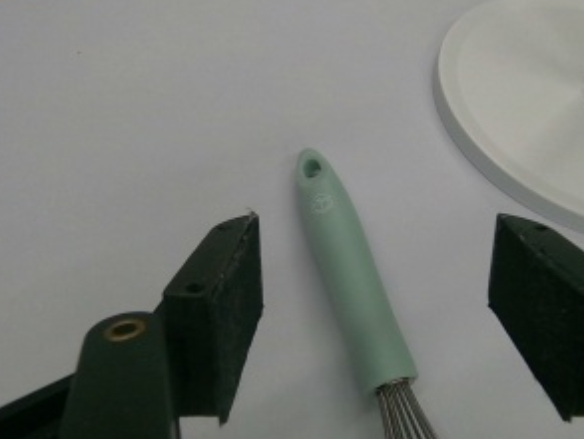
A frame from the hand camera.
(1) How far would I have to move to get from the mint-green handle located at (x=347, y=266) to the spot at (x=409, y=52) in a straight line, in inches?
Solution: about 7.2in
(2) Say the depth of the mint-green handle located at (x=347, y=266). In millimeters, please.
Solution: about 181mm
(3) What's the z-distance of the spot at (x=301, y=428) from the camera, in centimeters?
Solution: about 17.0cm
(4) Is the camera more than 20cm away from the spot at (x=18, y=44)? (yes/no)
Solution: yes
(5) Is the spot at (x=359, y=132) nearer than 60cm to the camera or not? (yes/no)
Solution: yes
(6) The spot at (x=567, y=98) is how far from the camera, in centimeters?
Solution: about 26.0cm
